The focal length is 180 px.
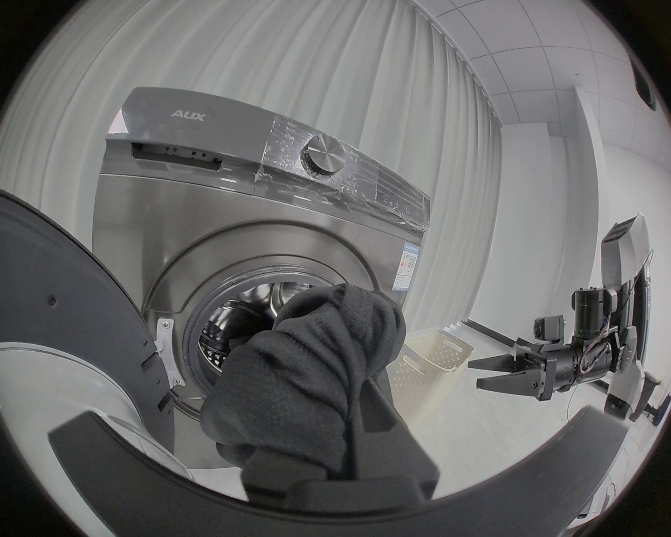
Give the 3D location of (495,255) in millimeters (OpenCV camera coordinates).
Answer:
(1967, -159, 1791)

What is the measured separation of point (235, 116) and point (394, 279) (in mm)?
397

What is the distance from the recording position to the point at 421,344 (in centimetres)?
83.8

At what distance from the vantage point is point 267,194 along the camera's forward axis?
0.699ft

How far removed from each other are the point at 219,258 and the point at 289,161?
0.156 m

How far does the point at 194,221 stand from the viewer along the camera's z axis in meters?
0.179

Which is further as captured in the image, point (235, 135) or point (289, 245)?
point (289, 245)

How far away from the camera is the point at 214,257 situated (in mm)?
209

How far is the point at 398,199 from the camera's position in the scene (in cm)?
32.6

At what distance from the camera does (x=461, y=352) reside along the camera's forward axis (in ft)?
2.444

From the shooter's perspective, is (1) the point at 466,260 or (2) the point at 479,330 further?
(2) the point at 479,330

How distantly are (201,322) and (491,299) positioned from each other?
2.645m

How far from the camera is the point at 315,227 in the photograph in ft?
0.861

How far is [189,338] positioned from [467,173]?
5.968 feet

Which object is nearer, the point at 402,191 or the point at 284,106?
the point at 402,191

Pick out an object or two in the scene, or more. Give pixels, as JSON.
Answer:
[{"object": "plain white wall", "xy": [531, 231]}, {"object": "panelled ceiling", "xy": [531, 63]}]

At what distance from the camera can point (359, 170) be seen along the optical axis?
271 millimetres

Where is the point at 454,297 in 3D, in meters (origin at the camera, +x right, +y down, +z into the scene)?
(1.161, 0.291, 1.565)
